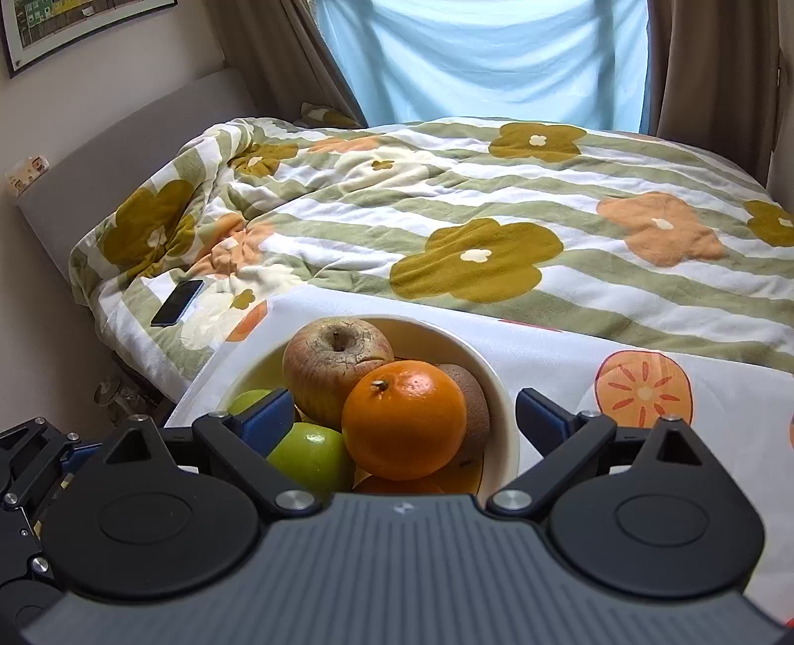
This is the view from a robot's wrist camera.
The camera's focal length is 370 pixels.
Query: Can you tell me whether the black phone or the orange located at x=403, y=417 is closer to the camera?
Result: Going with the orange.
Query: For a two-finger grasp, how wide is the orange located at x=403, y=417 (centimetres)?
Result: It measures about 5.9cm.
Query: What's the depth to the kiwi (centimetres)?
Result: The depth is 19.8cm.
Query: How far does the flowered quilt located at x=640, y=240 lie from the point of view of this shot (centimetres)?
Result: Looks like 58.6cm.
